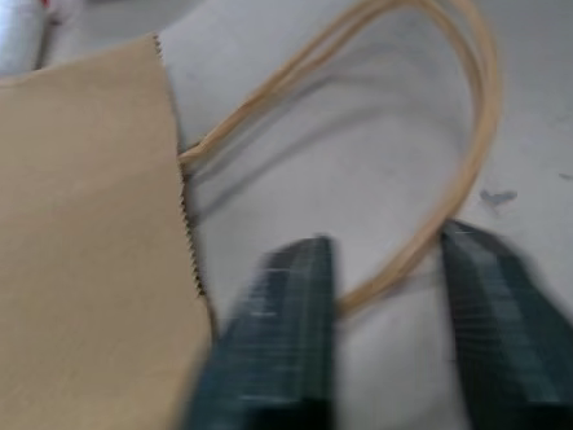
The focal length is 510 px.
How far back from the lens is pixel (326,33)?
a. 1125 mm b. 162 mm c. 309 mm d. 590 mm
b
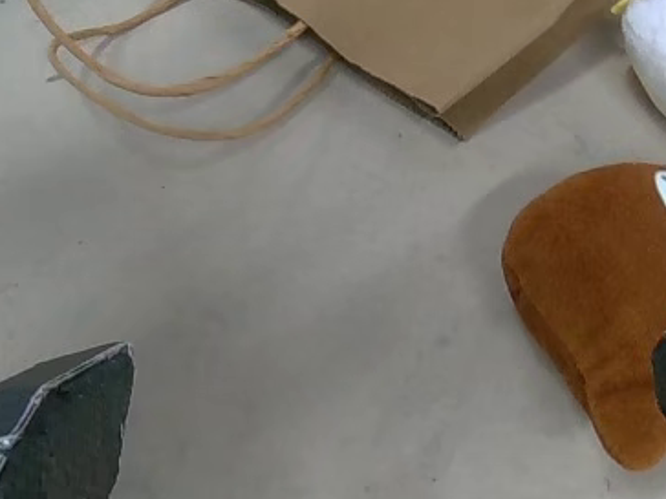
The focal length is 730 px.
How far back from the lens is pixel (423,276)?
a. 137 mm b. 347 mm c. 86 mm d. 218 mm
d
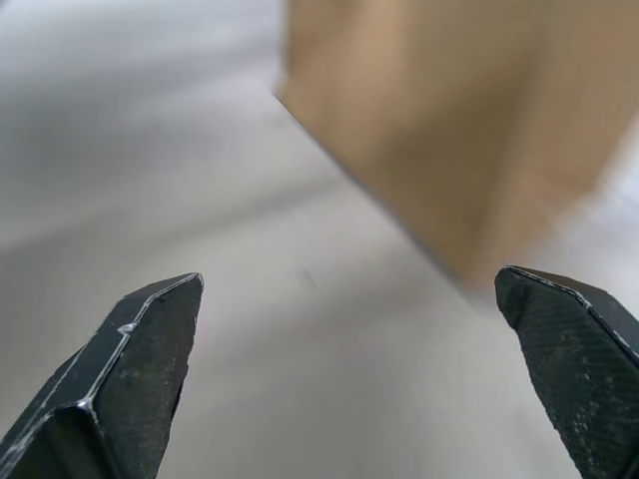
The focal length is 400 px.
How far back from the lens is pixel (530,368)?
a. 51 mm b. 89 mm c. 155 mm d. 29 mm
b
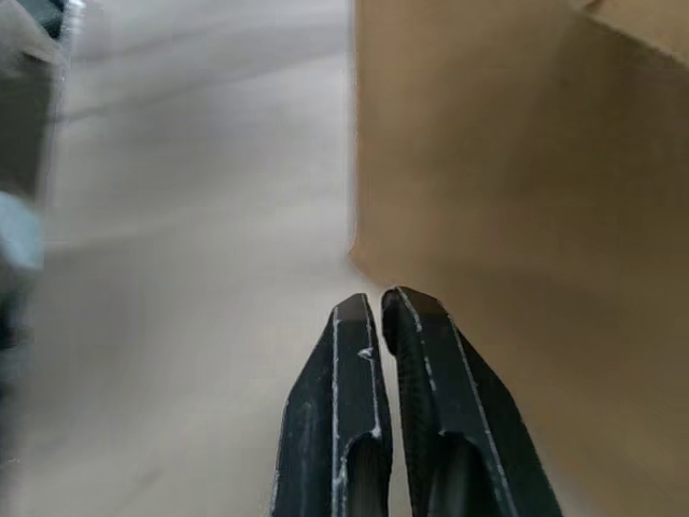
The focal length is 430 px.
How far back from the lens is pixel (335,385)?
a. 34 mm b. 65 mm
b
